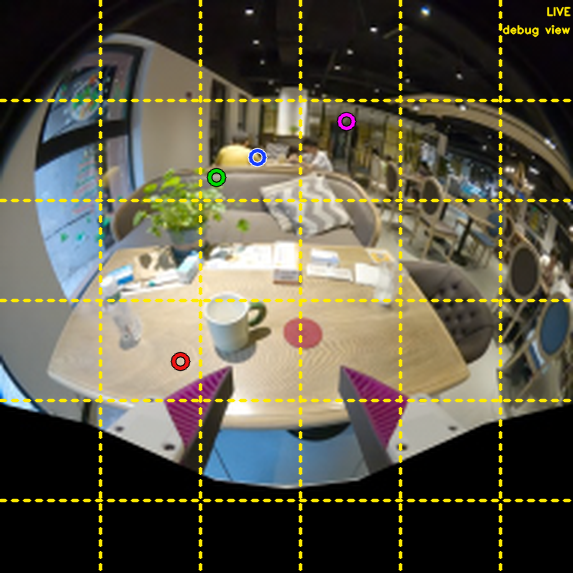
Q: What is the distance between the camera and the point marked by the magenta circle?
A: I'd estimate 15.5 feet.
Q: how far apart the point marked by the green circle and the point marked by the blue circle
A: Somewhere around 2.9 feet.
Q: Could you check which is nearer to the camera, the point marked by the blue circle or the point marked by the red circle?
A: It looks like the point marked by the red circle is nearer.
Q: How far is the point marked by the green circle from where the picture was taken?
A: Approximately 4.9 feet.
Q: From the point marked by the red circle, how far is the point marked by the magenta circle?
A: They're about 21.8 feet apart.
